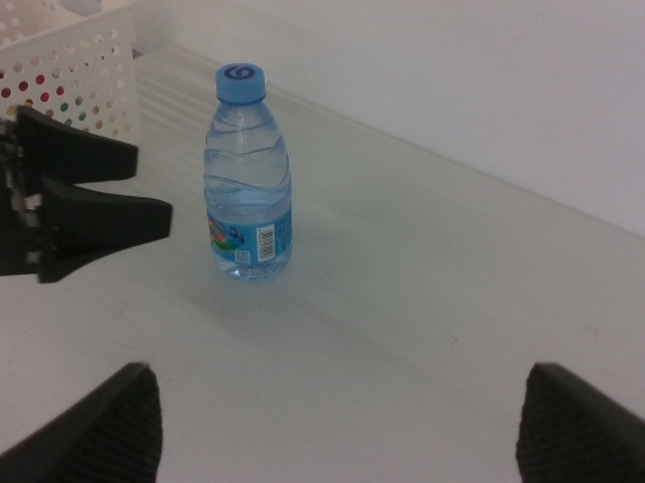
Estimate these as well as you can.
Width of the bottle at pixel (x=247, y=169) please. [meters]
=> 0.060 m
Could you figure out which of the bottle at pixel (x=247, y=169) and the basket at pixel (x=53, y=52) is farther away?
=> The basket
